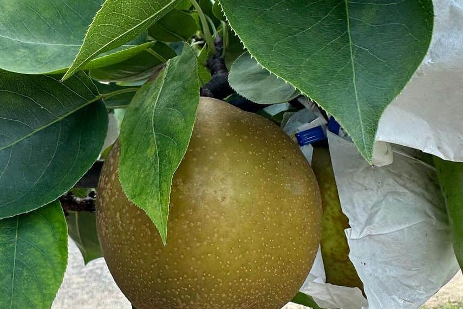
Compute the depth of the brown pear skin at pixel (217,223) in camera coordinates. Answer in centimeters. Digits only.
39.4
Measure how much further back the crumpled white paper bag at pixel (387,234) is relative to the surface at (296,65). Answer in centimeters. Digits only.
11.8
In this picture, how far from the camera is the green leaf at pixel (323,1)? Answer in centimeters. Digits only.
34.3
